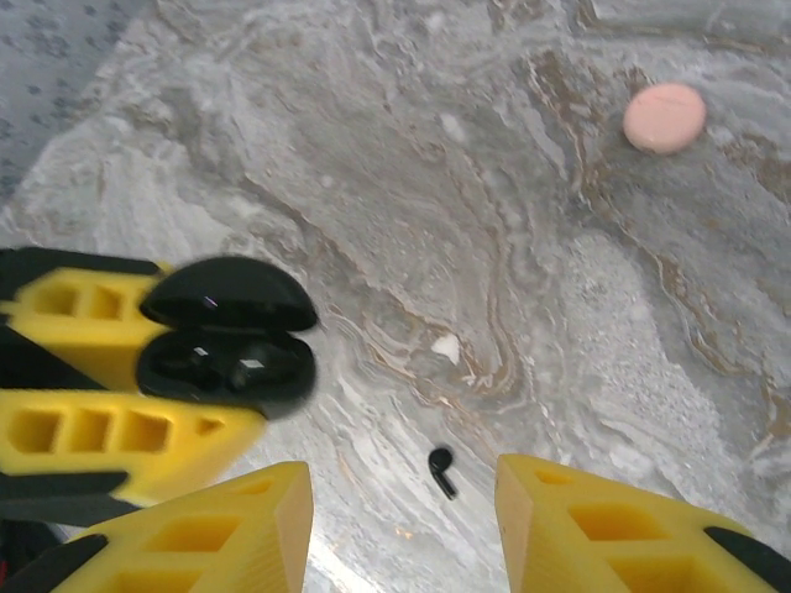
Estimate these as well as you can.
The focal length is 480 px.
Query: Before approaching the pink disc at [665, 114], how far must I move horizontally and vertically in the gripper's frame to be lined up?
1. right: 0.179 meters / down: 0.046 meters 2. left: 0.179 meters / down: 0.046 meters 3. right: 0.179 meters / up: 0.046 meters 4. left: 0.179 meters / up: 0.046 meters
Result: 3
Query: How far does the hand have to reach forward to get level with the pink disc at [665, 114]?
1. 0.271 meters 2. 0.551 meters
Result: 1
